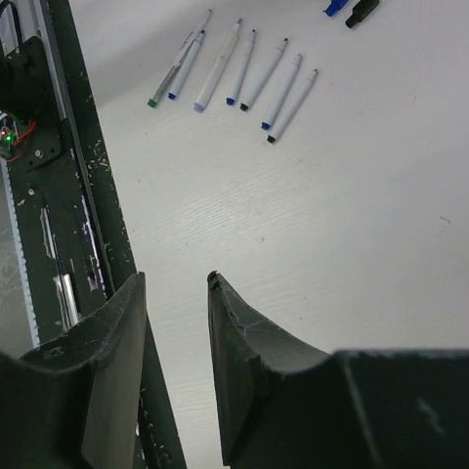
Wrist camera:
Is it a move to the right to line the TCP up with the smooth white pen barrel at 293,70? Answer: yes
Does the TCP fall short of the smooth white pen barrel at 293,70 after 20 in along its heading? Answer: no
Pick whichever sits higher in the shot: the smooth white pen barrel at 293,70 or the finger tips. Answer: the smooth white pen barrel at 293,70
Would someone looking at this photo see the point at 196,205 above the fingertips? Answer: yes
